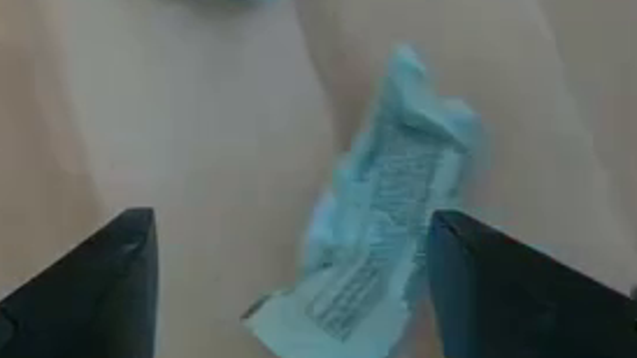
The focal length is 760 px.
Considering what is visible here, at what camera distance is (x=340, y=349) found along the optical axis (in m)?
0.13

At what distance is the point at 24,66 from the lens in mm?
125

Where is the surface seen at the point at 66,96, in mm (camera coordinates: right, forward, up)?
(-44, 126, 14)

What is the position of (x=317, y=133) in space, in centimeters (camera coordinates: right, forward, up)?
(-0.1, 13.5, 0.8)

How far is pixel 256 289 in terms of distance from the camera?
0.427 feet

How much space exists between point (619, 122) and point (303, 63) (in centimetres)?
6.0

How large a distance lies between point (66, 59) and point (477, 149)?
7.5cm

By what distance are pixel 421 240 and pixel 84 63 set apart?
65mm

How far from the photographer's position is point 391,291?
13.0 centimetres

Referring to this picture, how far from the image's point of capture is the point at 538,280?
0.09 metres

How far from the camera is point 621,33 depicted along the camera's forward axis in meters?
0.15

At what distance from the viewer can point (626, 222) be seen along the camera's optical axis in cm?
14.5

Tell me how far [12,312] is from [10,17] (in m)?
0.07

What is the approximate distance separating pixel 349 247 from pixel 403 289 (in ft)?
0.04

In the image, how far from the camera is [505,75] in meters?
0.14

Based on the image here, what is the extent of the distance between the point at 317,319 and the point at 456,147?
0.04 metres

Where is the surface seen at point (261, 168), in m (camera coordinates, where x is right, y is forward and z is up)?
(-0.010, 0.132, 0.002)

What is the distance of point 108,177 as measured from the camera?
0.13 m
